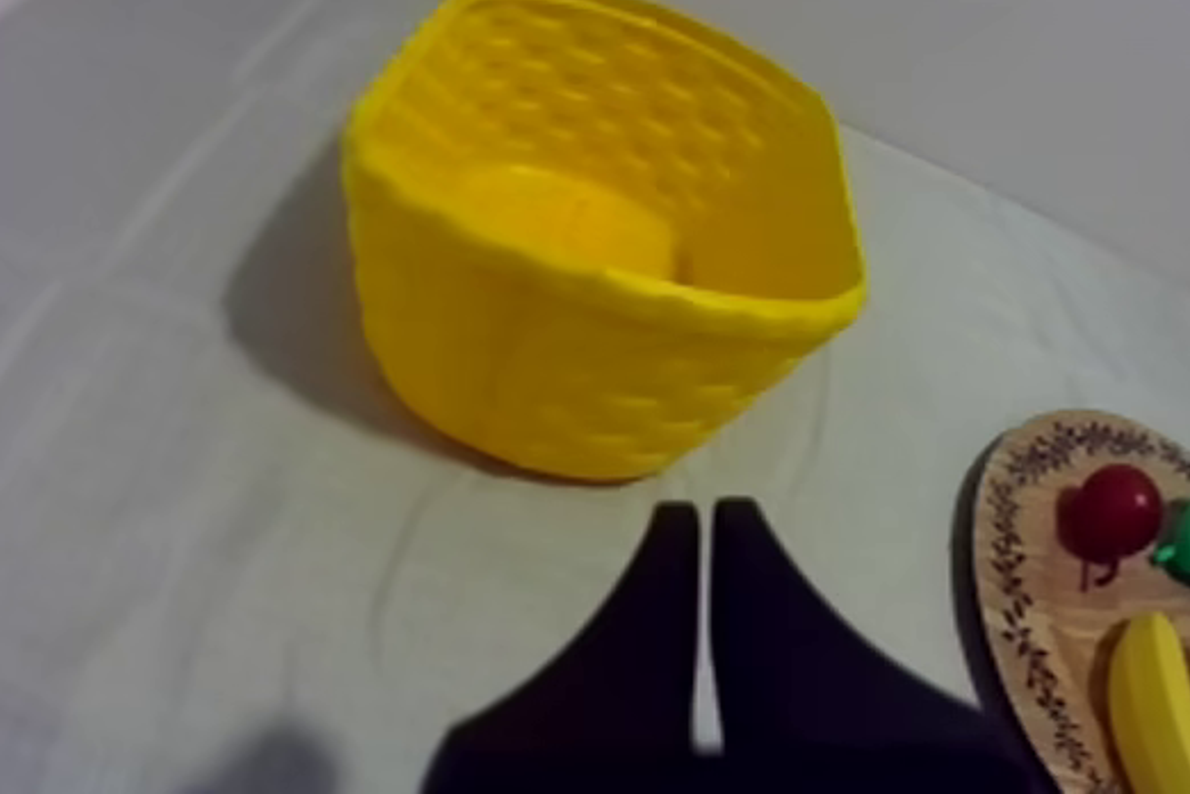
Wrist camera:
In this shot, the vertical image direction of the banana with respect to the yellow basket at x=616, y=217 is down.
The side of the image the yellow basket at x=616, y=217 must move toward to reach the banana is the right.
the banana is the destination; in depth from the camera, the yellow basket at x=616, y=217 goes closer
